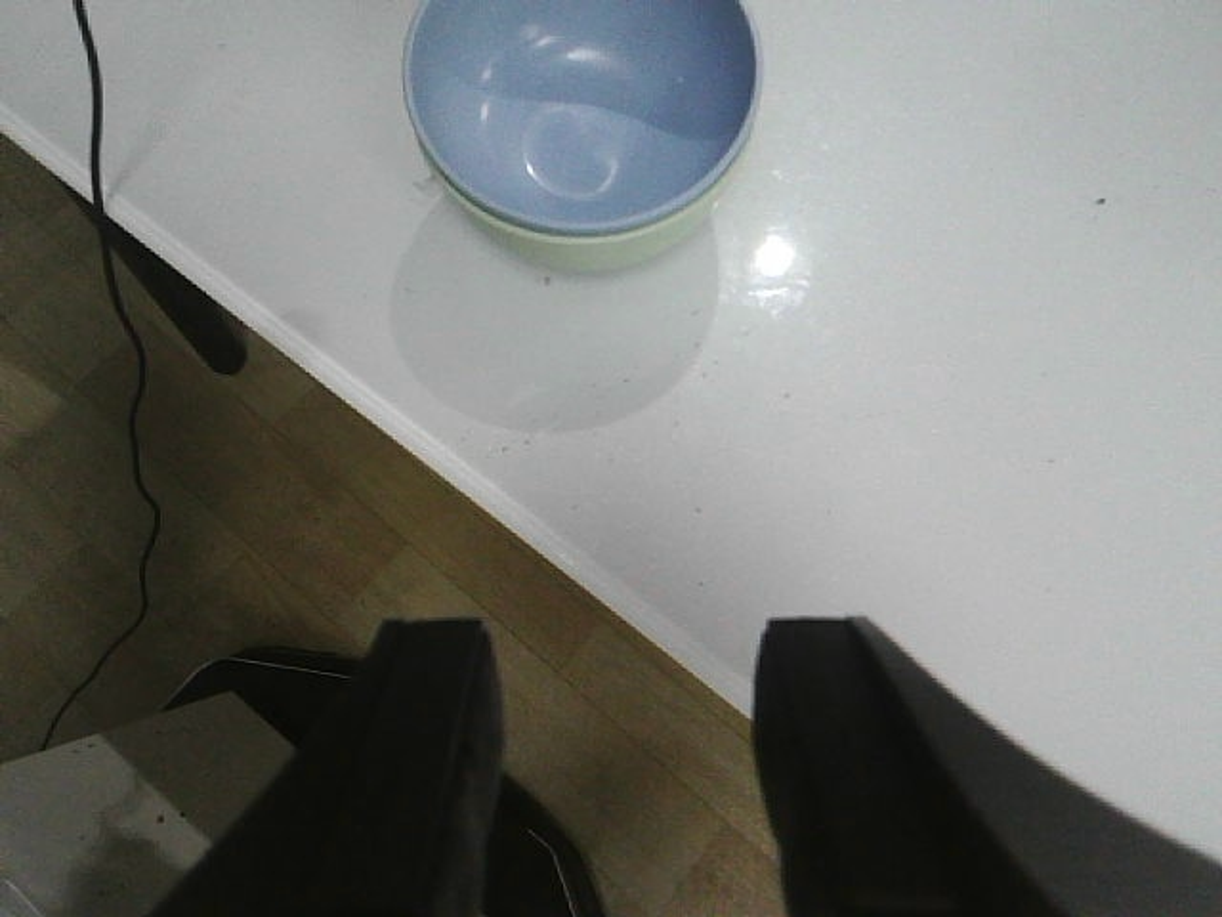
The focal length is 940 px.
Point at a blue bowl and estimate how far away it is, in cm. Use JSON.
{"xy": [577, 106], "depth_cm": 42.9}
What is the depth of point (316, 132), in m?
0.440
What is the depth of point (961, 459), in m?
0.372
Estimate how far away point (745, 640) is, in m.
0.348
